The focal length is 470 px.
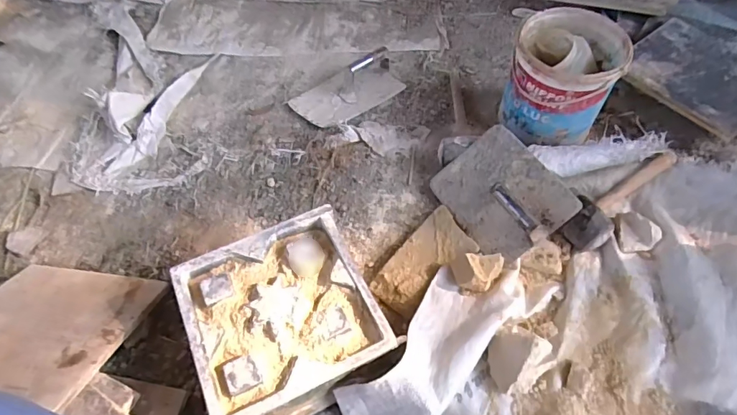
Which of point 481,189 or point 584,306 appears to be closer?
point 584,306

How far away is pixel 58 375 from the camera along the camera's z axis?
0.58 meters

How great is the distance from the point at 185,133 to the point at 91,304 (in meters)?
0.39

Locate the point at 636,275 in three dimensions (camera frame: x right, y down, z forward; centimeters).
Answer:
(42.2, 10.7, 73.6)

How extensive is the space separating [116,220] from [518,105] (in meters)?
0.76

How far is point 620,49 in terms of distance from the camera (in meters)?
0.80

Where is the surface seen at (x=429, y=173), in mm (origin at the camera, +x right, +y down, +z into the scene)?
(115, -64, 873)

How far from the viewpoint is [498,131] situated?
809 mm

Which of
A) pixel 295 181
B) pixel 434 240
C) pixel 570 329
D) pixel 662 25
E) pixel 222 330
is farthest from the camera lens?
pixel 662 25

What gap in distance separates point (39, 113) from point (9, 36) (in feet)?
1.17

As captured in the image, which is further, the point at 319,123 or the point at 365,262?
the point at 319,123

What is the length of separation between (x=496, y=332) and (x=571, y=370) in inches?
4.63

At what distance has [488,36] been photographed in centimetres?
110.3

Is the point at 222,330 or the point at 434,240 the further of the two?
the point at 434,240

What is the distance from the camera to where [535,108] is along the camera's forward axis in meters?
0.82

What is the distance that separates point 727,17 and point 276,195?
1110 millimetres

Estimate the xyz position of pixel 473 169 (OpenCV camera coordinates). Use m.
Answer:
(0.185, -0.066, 0.819)

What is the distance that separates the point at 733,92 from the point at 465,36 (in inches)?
21.55

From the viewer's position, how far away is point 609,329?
695 mm

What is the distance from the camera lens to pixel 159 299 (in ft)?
2.44

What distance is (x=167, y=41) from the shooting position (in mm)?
1146

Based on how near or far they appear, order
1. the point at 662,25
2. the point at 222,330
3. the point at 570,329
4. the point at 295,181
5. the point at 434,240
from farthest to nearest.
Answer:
the point at 662,25 → the point at 295,181 → the point at 434,240 → the point at 570,329 → the point at 222,330

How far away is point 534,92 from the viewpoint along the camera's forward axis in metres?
0.79
